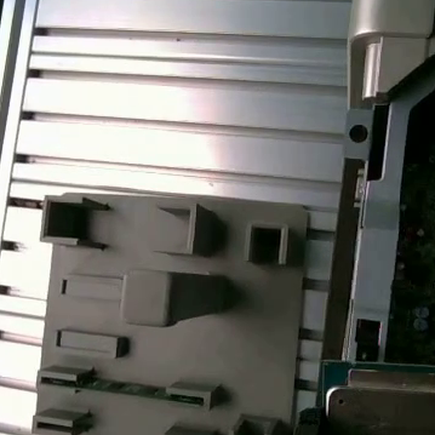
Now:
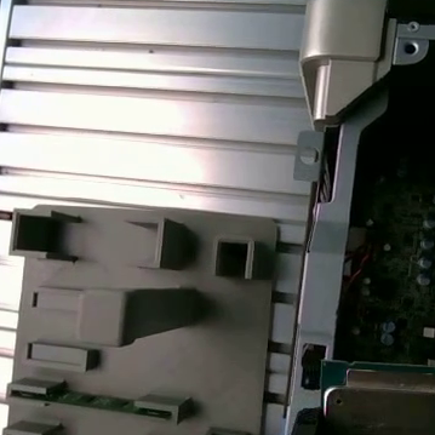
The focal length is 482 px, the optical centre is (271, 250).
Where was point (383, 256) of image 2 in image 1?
[416, 241]
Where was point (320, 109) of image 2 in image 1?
[370, 87]
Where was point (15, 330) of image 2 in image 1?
[43, 317]
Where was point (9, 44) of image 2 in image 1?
[35, 33]
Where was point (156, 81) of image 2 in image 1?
[185, 69]
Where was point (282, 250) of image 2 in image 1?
[312, 237]
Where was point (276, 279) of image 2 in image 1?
[307, 266]
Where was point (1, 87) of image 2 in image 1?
[28, 76]
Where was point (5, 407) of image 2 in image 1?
[33, 395]
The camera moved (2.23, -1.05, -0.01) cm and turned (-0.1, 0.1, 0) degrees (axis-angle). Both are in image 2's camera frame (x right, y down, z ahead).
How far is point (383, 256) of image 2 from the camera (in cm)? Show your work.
Same point in image 1: (416, 241)
Lens distortion: small
Without the rotation = (416, 241) rotated by (0.1, -0.1, 0) degrees = (415, 240)
Disparity in x = 415 - 383 = 32 px
Pixels from centre = 415 - 271 = 144 px
Depth = (focal length * move right - pixels from centre * move ahead) / disparity = (482 * 2.23 - 144 * (-0.01)) / 32 = (1074.86 - (-1.44)) / 32 = 1076.3 / 32 = 33.6 cm
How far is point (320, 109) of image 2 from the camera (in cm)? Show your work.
Same point in image 1: (370, 87)
Lens distortion: small
Without the rotation = (370, 87) rotated by (0.1, -0.1, 0) degrees = (369, 86)
Disparity in x = 369 - 320 = 49 px
Pixels from centre = 369 - 271 = 98 px
Depth = (focal length * move right - pixels from centre * move ahead) / disparity = (482 * 2.23 - 98 * (-0.01)) / 49 = (1074.86 - (-0.98)) / 49 = 1075.84 / 49 = 22.0 cm
